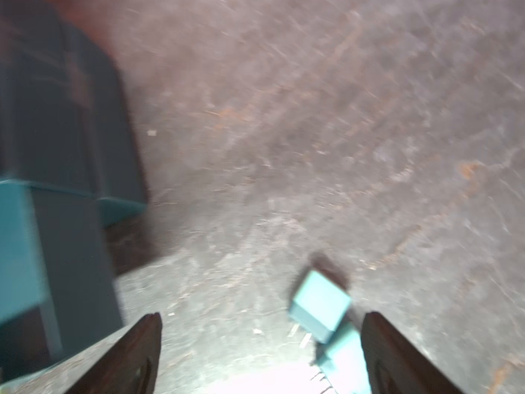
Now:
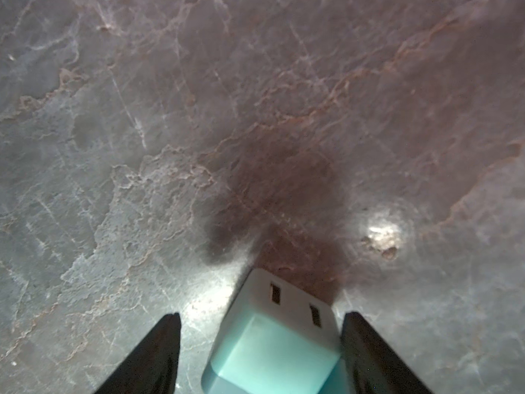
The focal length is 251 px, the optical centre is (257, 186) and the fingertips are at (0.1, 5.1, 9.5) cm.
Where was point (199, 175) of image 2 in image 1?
[292, 222]
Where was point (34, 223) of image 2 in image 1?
[212, 235]
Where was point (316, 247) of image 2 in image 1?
[340, 261]
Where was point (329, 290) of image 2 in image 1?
[346, 283]
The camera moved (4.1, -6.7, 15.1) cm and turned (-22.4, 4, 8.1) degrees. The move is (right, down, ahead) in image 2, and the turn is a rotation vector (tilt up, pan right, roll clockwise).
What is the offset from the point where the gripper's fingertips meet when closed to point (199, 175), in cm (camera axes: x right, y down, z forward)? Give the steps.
Same point in image 1: (292, 222)
Lens distortion: small
Without the rotation = (292, 222) rotated by (22.4, -4, -8.1) degrees = (272, 118)
Shift in x = 272 - 199 = 73 px
Pixels from centre = 272 - 257 = 15 px
Depth = (focal length × move right - pixels from centre × move ahead) / shift = (251 × 4.1 - 15 × 15.1) / 73 = (1029.1 - 226.5) / 73 = 802.6 / 73 = 11.0 cm
Right of the camera = (x - centre x) × depth / focal length = (199 - 257) × 11.0 / 251 = -2.5 cm
Down from the camera = (y - centre y) × depth / focal length = (175 - 186) × 11.0 / 251 = -0.5 cm
Offset = (right, down, depth) - fingertips = (-2.5, -0.5, 11.0) - (0.1, 5.1, 9.5) = (-2.6, -5.6, 1.5) cm
Is that point where the fingertips would close? no
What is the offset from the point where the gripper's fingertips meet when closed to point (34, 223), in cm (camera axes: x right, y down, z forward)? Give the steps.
Same point in image 1: (212, 235)
Lens distortion: small
Without the rotation = (212, 235) rotated by (22.4, -4, -8.1) degrees = (194, 143)
Shift in x = 194 - 34 = 160 px
Pixels from centre = 194 - 257 = -63 px
Depth = (focal length × move right - pixels from centre × move ahead) / shift = (251 × 4.1 - (-63) × 15.1) / 160 = (1029.1 - (-951.3)) / 160 = 1980.4 / 160 = 12.4 cm
Right of the camera ≈ -11.1 cm
Down from the camera ≈ 1.7 cm
Offset = (right, down, depth) - fingertips = (-11.1, 1.7, 12.4) - (0.1, 5.1, 9.5) = (-11.2, -3.4, 2.9) cm
Is that point where the fingertips would close? no
